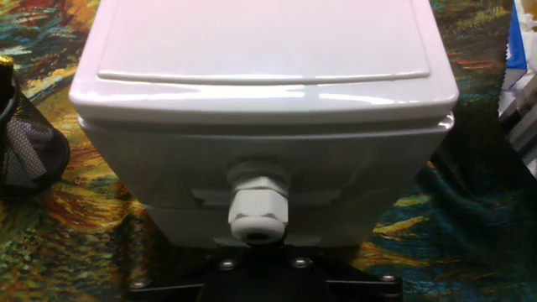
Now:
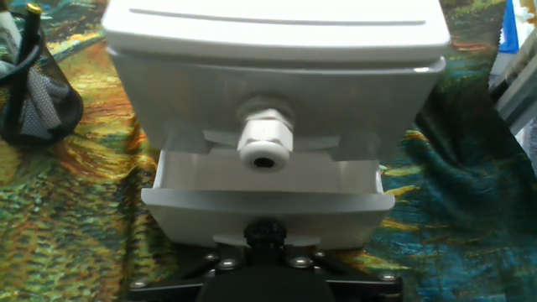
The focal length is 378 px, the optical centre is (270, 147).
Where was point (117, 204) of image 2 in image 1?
[110, 255]
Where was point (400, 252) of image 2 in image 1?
[413, 292]
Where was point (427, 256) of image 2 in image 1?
[440, 294]
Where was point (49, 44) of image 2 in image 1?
[30, 82]
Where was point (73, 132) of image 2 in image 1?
[60, 178]
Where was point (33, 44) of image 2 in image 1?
[8, 98]
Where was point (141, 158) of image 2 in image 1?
[132, 204]
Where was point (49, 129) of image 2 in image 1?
[34, 179]
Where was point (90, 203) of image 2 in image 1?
[83, 256]
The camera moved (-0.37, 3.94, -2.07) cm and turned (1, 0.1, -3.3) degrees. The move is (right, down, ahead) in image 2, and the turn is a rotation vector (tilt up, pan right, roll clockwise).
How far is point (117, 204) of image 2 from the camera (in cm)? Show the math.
Same point in image 1: (110, 255)
Lens distortion: small
With the camera's turn undone = (110, 255) rotated by (-1, -0.1, 3.3) degrees = (102, 253)
Parallax in y = 253 - 204 = 49 px
Pixels from centre = 253 - 147 = 106 px
Depth = (focal length · move down - pixels from centre · move ahead) / parallax = (378 · 3.94 - 106 · (-2.07)) / 49 = (1489.32 - (-219.42)) / 49 = 1708.74 / 49 = 34.9 cm
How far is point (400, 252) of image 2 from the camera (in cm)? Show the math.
Same point in image 1: (413, 292)
Lens distortion: small
With the camera's turn undone = (413, 292) rotated by (-1, -0.1, 3.3) degrees = (404, 308)
Parallax in y = 308 - 252 = 56 px
Pixels from centre = 308 - 147 = 161 px
Depth = (focal length · move down - pixels from centre · move ahead) / parallax = (378 · 3.94 - 161 · (-2.07)) / 56 = (1489.32 - (-333.27)) / 56 = 1822.59 / 56 = 32.5 cm
